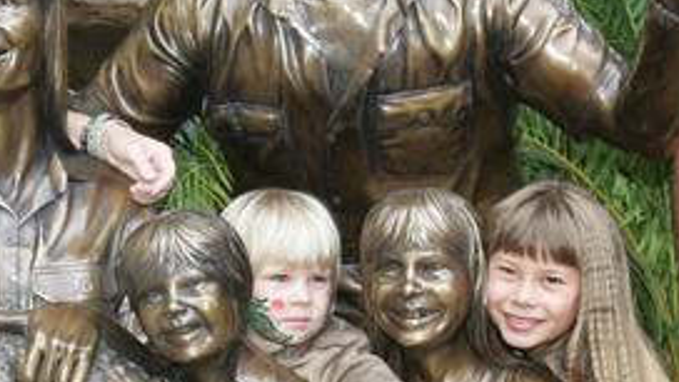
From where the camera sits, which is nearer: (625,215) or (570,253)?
(570,253)

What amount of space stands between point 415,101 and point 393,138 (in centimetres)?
8

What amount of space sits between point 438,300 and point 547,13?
74 centimetres

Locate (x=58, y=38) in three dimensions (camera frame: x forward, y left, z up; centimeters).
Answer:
(389, 44, 24)

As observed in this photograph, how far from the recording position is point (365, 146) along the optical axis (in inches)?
170

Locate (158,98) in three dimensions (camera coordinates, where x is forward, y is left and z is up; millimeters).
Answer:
(4383, 319, 163)

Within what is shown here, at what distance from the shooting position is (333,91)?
4273mm

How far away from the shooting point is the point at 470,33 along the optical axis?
427cm

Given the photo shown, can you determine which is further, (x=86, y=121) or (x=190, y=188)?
(x=190, y=188)

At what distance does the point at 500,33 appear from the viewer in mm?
4279

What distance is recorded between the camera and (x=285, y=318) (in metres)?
3.92

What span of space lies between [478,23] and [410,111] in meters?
0.19

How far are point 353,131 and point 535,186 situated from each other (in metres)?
0.39

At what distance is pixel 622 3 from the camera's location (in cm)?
566

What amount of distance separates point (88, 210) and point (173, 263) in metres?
0.52

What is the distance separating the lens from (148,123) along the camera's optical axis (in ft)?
14.5

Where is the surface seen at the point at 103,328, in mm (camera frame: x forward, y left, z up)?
(3622, 344, -200)

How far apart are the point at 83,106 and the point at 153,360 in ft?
2.79

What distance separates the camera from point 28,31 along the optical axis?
3.81 meters

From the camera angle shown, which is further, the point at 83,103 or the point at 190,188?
the point at 190,188

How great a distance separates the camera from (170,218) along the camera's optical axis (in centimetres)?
352
